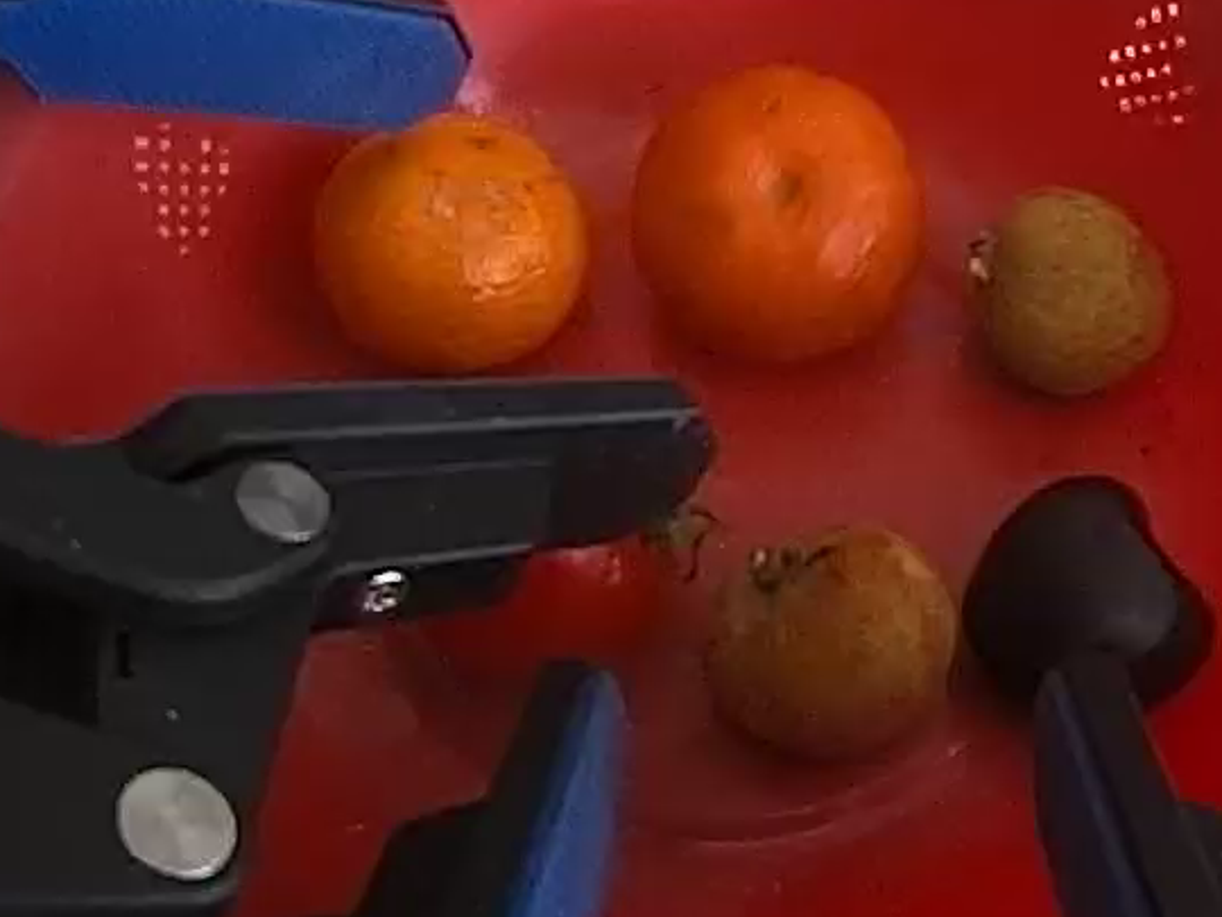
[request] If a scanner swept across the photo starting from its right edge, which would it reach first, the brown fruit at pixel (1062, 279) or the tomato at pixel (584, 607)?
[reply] The brown fruit.
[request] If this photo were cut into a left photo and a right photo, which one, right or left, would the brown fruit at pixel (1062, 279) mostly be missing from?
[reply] Left.
